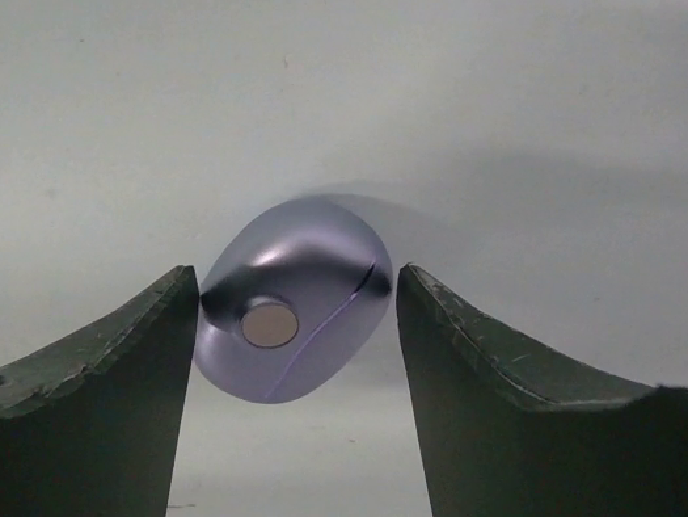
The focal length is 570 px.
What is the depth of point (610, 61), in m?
0.153
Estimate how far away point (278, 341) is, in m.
0.151
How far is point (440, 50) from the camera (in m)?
0.145
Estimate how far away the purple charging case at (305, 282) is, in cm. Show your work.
True span ≈ 6.3 cm
Edges: (220, 389), (358, 217)
Span in the image = √((358 - 220)² + (389 - 217)²) = 221 px
Depth = focal length · true span / span in the image = 570 · 6.3 / 221 = 16.2 cm
